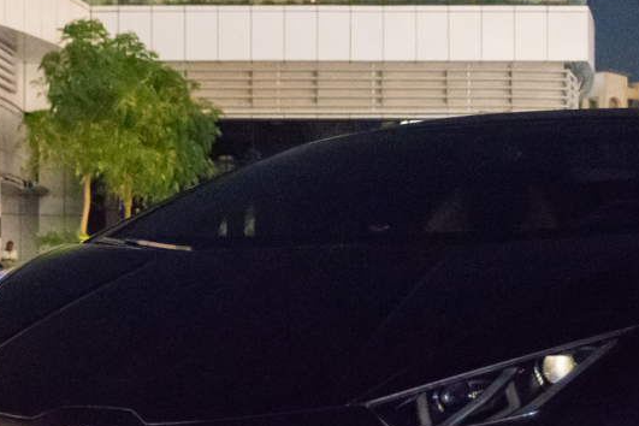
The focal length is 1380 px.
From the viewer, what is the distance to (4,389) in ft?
9.06

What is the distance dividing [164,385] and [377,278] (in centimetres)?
54

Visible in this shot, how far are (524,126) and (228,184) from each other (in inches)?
33.8

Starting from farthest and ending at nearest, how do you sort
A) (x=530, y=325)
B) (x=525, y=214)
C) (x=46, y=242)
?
(x=46, y=242) → (x=525, y=214) → (x=530, y=325)

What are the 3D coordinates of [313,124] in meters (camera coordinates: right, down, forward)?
(-0.18, -2.81, 44.30)

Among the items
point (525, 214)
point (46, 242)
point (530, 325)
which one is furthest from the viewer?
point (46, 242)

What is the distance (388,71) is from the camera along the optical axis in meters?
42.9

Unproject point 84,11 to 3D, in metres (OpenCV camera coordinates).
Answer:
(-6.98, -6.00, 42.22)

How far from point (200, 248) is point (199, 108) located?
37.9 metres

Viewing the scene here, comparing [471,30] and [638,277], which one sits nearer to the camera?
[638,277]

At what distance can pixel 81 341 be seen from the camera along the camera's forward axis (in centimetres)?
290

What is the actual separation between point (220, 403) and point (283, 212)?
1.21 metres

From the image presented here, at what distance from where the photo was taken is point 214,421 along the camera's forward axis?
8.04ft

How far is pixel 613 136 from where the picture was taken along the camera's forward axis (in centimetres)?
363

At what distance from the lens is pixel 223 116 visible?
4332 centimetres

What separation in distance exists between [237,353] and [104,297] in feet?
1.87

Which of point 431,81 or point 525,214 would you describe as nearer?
point 525,214

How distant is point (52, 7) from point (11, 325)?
37.9 metres

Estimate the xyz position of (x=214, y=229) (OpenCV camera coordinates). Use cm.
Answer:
(-28, 4, 370)

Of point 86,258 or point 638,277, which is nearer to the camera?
point 638,277

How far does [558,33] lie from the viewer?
41014 mm

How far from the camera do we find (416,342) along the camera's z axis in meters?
2.54

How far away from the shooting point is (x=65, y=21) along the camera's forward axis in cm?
4087
